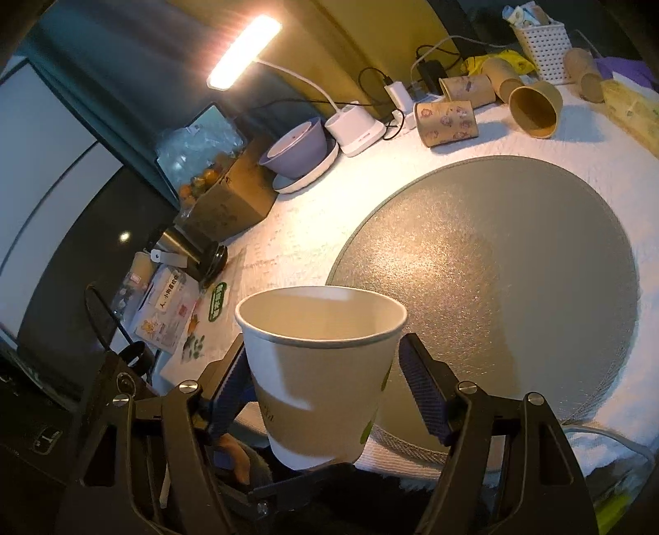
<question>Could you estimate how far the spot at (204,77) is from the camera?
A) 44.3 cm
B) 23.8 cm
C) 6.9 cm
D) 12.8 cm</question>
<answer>A)</answer>
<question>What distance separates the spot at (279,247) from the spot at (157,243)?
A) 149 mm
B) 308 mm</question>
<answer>B)</answer>
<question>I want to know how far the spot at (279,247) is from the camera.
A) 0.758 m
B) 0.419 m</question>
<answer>B)</answer>
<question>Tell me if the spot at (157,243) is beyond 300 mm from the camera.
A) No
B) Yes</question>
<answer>B)</answer>
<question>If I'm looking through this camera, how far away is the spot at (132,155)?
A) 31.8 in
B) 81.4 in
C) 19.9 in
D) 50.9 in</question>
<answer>C)</answer>
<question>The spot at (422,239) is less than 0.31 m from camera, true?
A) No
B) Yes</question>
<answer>B)</answer>
